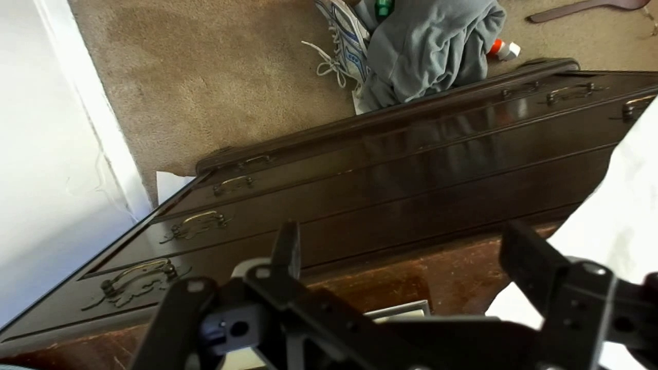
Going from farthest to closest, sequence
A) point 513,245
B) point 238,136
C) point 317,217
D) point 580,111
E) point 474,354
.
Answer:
1. point 238,136
2. point 580,111
3. point 317,217
4. point 513,245
5. point 474,354

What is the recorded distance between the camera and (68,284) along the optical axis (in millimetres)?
395

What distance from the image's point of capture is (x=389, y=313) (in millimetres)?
246

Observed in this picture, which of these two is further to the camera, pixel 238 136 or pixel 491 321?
pixel 238 136

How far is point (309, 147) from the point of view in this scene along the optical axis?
811 millimetres

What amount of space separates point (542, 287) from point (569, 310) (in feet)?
0.147

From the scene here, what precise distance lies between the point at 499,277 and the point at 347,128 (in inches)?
24.76

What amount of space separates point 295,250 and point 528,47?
0.967 m

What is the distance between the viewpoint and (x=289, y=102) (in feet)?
3.073

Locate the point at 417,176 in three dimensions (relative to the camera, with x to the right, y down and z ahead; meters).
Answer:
(0.091, -0.012, 0.403)

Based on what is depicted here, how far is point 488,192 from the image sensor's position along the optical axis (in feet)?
0.999

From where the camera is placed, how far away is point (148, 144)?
991mm

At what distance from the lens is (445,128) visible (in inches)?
23.71

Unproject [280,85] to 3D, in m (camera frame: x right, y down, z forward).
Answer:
(-0.126, -0.251, 0.926)

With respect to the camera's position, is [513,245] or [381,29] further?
[381,29]

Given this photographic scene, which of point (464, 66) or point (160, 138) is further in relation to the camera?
point (160, 138)

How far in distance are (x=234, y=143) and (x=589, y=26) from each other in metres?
0.896

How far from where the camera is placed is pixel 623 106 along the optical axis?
441 millimetres

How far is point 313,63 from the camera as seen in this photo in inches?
35.78

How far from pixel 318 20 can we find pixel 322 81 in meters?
0.137

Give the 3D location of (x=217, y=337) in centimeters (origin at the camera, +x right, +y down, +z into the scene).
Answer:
(-3.3, 4.3, 10.7)

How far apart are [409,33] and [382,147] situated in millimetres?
318

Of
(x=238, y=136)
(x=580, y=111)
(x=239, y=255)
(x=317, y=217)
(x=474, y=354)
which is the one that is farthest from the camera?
(x=238, y=136)
